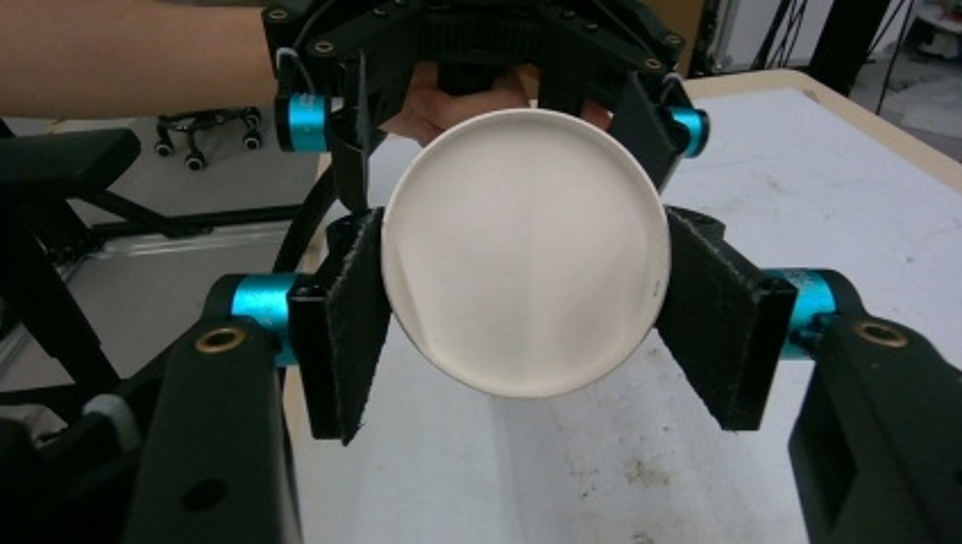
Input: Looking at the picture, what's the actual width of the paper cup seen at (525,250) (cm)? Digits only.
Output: 5.5
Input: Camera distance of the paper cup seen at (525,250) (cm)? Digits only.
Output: 9.9
